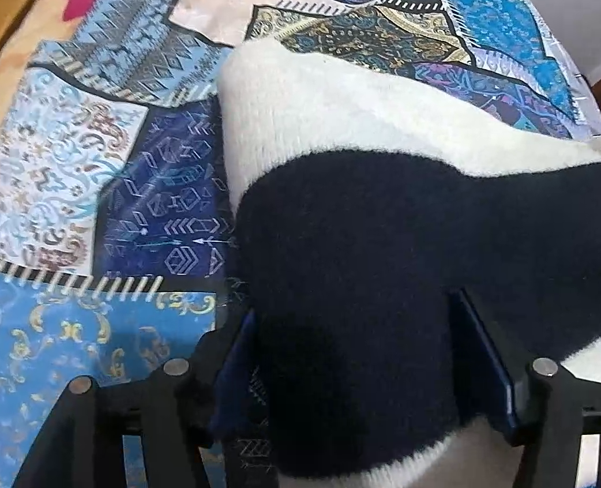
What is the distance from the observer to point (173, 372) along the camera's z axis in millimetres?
80

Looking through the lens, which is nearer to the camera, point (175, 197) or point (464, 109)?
point (464, 109)

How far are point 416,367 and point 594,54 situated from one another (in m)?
2.514

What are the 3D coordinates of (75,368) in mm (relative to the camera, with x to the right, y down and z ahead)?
(-128, 71, 160)

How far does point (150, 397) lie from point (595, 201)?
7.49 inches

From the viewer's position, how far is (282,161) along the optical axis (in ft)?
0.403

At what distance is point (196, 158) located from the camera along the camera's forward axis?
0.668ft

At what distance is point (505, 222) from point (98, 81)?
283 mm

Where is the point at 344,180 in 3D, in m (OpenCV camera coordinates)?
(0.014, -0.021, 0.115)

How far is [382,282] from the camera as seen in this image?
0.099m

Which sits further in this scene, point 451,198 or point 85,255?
point 85,255

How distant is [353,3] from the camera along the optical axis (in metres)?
0.370

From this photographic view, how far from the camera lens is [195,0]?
29.8cm

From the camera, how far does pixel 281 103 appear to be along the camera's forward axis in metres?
0.142

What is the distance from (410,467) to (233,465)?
0.099 m

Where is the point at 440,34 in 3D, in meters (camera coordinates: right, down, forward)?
(0.154, -0.239, 0.331)

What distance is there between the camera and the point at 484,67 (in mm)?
295

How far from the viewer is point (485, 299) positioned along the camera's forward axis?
0.350ft

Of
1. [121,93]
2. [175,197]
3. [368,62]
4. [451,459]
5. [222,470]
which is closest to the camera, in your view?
[451,459]

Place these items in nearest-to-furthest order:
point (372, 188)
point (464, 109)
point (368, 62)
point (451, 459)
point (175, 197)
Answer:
point (451, 459)
point (372, 188)
point (464, 109)
point (175, 197)
point (368, 62)

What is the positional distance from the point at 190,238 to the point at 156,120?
104 mm

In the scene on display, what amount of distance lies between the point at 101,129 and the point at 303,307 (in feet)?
0.649

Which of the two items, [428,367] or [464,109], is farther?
[464,109]
